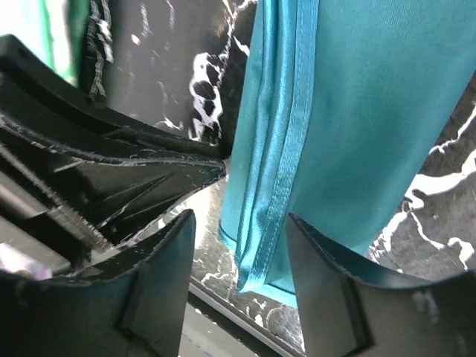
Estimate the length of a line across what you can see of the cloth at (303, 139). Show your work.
Physical size ≈ 9.1 cm
Edge pixels: (237, 128), (424, 159)
Apparent size = √((424 − 237)² + (159 − 128)²) = 190 px
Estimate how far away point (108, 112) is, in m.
0.147
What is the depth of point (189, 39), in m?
0.169
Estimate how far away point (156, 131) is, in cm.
15.9
